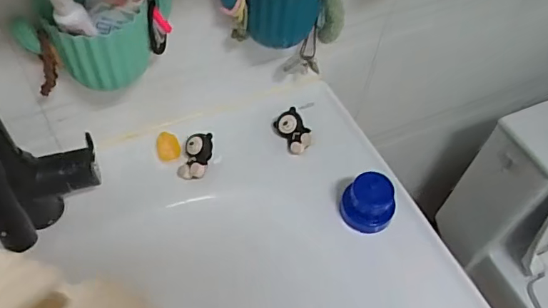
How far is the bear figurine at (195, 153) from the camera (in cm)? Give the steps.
Endpoints: (202, 133), (189, 179)
Physical span ~ 5.8 cm
Span in pixels = sqrt((202 - 189)**2 + (179 - 133)**2) = 48 px
Focal length ~ 500 px
Depth = focal length * physical span / span in pixels = 500 * 5.8 / 48 = 60.4 cm
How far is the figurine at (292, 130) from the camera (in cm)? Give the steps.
Endpoints: (280, 114), (305, 149)
Physical span ~ 5.5 cm
Span in pixels = sqrt((305 - 280)**2 + (149 - 114)**2) = 43 px
Depth = focal length * physical span / span in pixels = 500 * 5.5 / 43 = 64.0 cm
